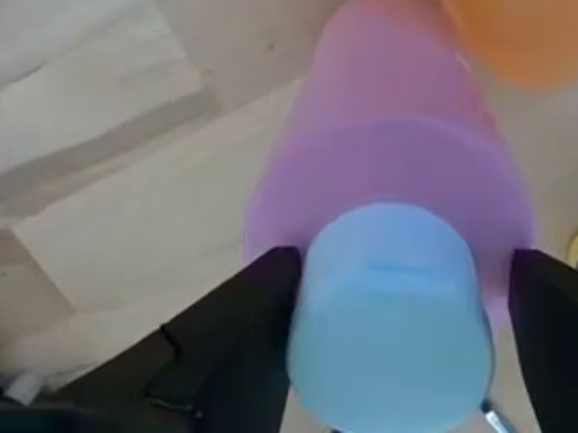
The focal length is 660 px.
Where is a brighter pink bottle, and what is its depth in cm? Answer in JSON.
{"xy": [391, 195], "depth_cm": 10.3}
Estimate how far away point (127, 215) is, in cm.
26.3
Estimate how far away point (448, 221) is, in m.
0.103
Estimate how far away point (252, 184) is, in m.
0.254
